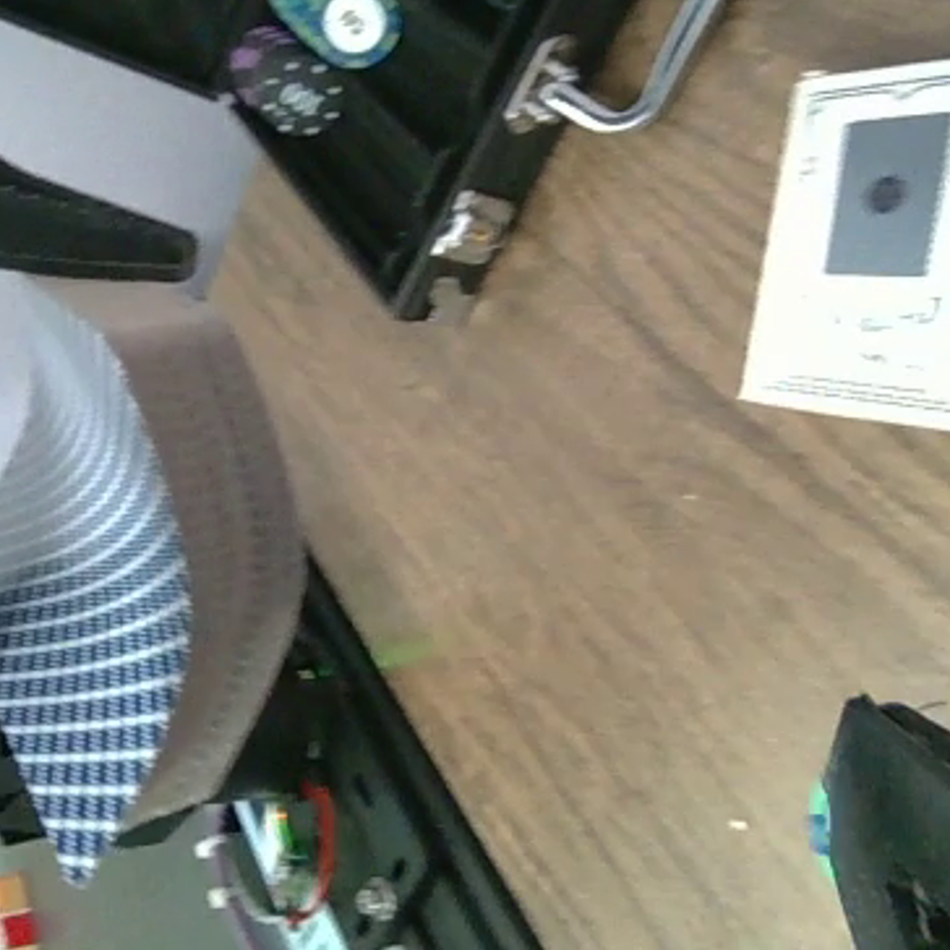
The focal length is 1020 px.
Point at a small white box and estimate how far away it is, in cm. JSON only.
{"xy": [922, 173], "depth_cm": 24.4}
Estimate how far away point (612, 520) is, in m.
0.34
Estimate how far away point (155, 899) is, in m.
0.56
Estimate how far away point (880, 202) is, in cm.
25.2
